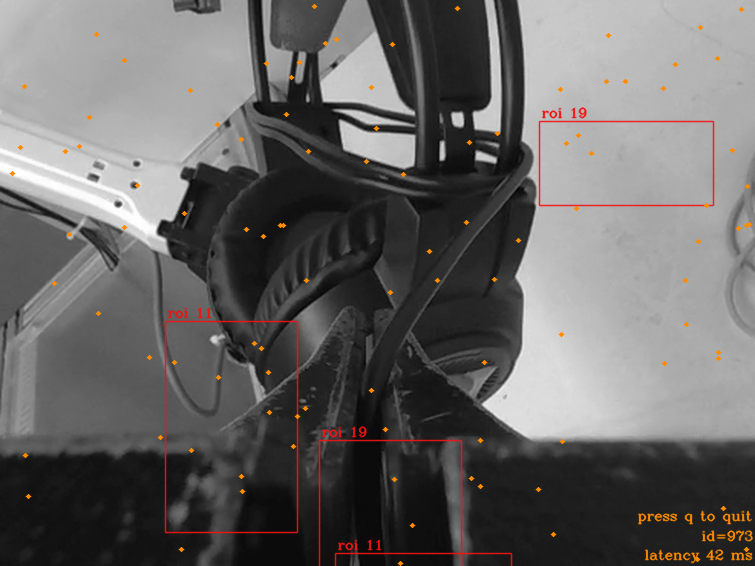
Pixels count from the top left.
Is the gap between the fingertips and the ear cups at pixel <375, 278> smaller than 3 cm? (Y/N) N
